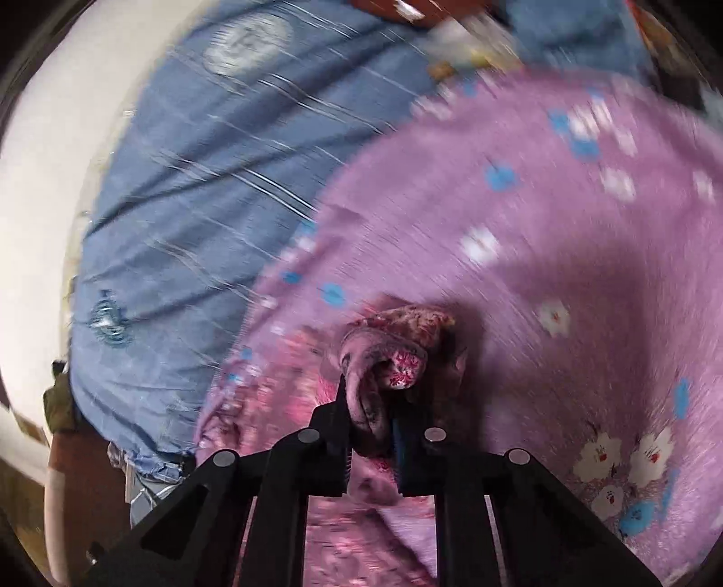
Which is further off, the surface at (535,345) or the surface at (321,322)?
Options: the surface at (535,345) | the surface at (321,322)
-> the surface at (321,322)
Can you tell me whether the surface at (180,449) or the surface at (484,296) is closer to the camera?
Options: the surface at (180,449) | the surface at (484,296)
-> the surface at (484,296)
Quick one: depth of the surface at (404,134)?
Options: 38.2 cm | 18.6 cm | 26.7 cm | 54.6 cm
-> 26.7 cm
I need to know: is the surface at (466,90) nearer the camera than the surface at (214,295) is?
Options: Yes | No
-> Yes
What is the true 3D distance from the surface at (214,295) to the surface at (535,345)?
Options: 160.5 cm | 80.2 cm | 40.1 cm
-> 40.1 cm
